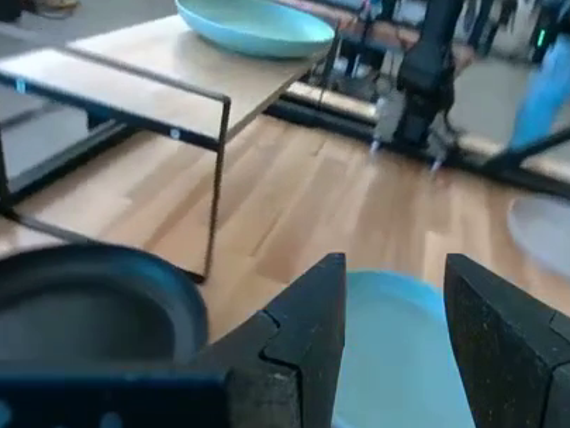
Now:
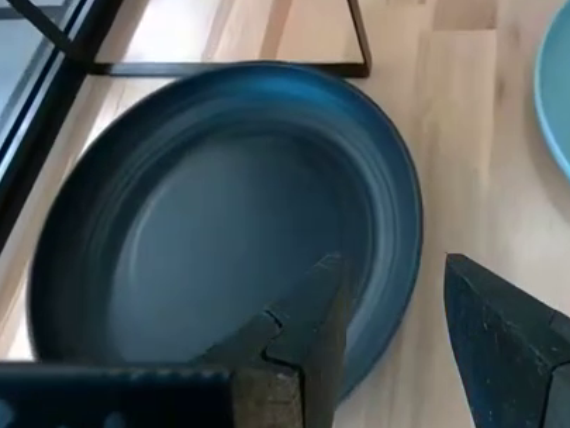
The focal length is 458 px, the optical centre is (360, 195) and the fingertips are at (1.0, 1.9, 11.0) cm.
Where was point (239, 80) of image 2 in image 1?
[118, 257]
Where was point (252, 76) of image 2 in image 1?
[129, 257]
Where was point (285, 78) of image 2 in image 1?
[151, 265]
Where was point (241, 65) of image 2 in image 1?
[125, 248]
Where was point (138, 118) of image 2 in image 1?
[35, 255]
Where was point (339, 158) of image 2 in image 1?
[163, 323]
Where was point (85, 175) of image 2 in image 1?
out of view
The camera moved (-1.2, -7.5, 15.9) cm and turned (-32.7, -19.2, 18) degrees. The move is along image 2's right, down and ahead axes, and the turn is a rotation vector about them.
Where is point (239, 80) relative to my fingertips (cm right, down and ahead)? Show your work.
Match in image 1: (118, 257)
Lens distortion: small
With the camera's turn undone = (118, 257) rotated by (32.7, 19.2, -18) degrees = (272, 40)
Shift in y = 40 - 80 = -40 px
Pixels from centre = 40 - 195 = -155 px
Depth = (focal length * move down - pixels from centre * move ahead) / shift = (458 * (-7.5) - (-155) * 15.9) / (-40) = (-3435 - (-2464.5)) / (-40) = -970.5 / (-40) = 24.3 cm
Right of the camera = (x - centre x) * depth / focal length = (239 - 360) * 24.3 / 458 = -6.4 cm
Down from the camera = (y - centre y) * depth / focal length = (80 - 195) * 24.3 / 458 = -6.1 cm
Offset = (right, down, depth) - fingertips = (-6.4, -6.1, 24.3) - (1.0, 1.9, 11.0) = (-7.4, -8.0, 13.3) cm
Between the fingers? no
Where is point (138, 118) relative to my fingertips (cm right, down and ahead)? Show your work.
Match in image 1: (35, 255)
Lens distortion: small
With the camera's turn undone = (35, 255) rotated by (32.7, 19.2, -18) degrees = (211, 62)
Shift in x = 211 - 138 = 73 px
Pixels from centre = 211 - 360 = -149 px
Depth = (focal length * move right - pixels from centre * move ahead) / shift = (458 * (-1.2) - (-149) * 15.9) / 73 = (-549.6 - (-2369.1)) / 73 = 1819.5 / 73 = 24.9 cm
Right of the camera = (x - centre x) * depth / focal length = (138 - 360) * 24.9 / 458 = -12.1 cm
Down from the camera = (y - centre y) * depth / focal length = (118 - 195) * 24.9 / 458 = -4.2 cm
Offset = (right, down, depth) - fingertips = (-12.1, -4.2, 24.9) - (1.0, 1.9, 11.0) = (-13.1, -6.1, 13.9) cm
Between the fingers? no
